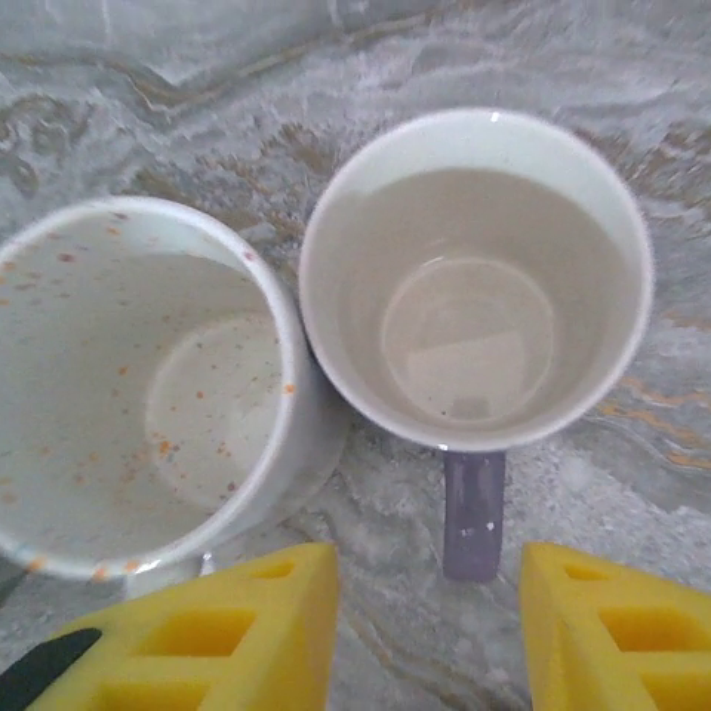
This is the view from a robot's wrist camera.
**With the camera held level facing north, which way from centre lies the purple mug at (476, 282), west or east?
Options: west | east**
east

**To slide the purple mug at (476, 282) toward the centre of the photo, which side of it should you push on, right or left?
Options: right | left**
right

